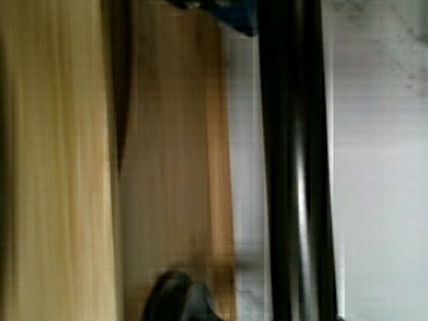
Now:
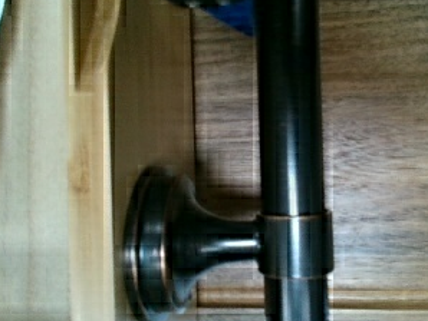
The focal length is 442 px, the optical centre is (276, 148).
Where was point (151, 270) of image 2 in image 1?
out of view
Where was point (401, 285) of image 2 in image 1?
out of view
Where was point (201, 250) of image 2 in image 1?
out of view
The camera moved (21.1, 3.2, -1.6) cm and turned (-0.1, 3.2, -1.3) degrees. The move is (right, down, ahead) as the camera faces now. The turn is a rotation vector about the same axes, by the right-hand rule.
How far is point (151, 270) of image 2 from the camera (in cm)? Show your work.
Same point in image 1: out of view, so can't triangulate
Depth by eye ≈ 12.9 cm
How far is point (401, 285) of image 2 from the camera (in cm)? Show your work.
Same point in image 1: out of view, so can't triangulate
Depth by eye ≈ 20.6 cm
